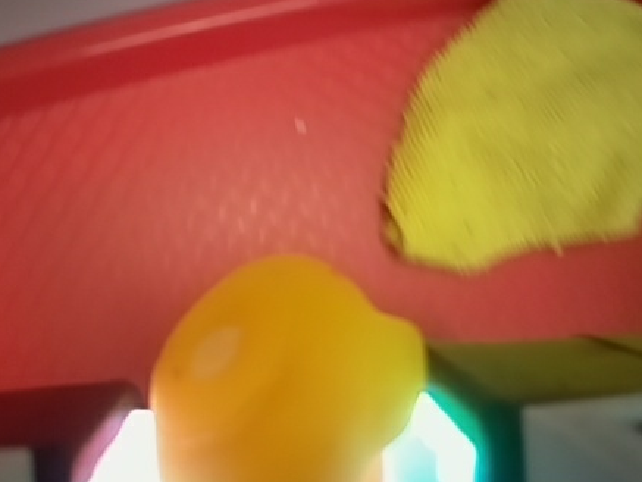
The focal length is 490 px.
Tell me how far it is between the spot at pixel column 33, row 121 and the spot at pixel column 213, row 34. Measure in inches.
2.7 inches
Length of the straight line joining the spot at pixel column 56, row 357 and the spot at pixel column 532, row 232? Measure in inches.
6.9 inches
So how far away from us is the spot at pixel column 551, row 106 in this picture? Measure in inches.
6.8 inches
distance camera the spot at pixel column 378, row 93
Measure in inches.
7.1 inches
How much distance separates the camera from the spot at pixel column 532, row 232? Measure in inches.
7.2 inches
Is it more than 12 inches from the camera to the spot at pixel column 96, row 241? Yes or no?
no
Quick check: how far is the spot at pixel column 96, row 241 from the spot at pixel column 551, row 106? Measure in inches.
6.5 inches
